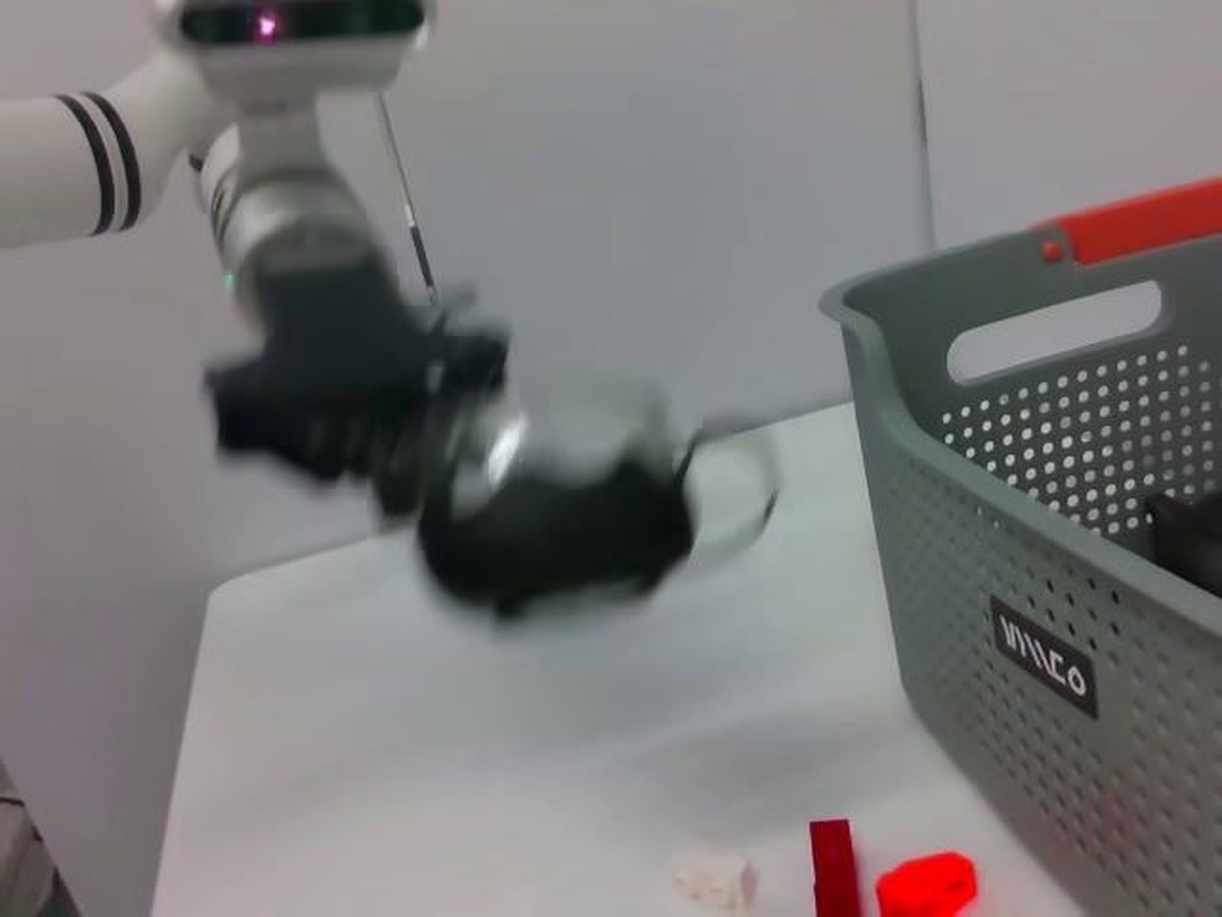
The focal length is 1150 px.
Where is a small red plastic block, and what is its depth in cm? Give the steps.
Location: (936, 887)
Edge pixels: (877, 884), (976, 884)
Apparent span = 976 − 877 = 99 px
Actual span ≈ 3.8 cm
Depth = focal length × actual span / apparent span = 1150 × 3.8 / 99 = 44.1 cm
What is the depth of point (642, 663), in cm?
64.0
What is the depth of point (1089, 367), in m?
0.556
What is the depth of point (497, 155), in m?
0.826
